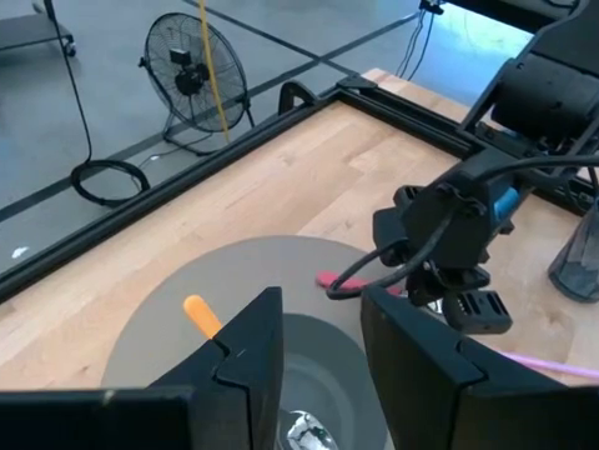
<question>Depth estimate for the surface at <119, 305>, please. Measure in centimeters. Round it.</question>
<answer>43</answer>
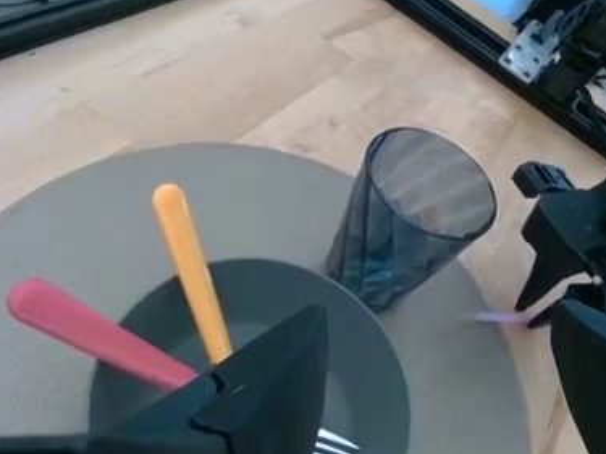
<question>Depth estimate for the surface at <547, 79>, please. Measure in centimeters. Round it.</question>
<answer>63</answer>
